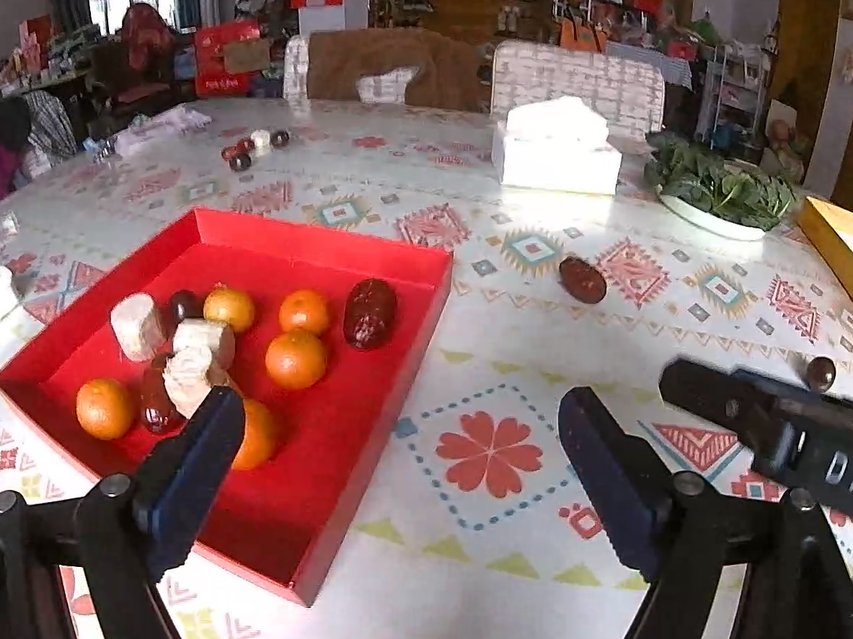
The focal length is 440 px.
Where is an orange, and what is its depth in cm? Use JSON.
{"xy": [298, 356], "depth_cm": 22.8}
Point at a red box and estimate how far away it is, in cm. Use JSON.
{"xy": [278, 522], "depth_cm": 17.1}
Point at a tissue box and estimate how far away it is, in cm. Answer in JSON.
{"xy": [526, 161], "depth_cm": 45.3}
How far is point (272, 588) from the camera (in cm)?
13.1
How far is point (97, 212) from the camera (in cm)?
43.7
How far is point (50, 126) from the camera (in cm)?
83.2
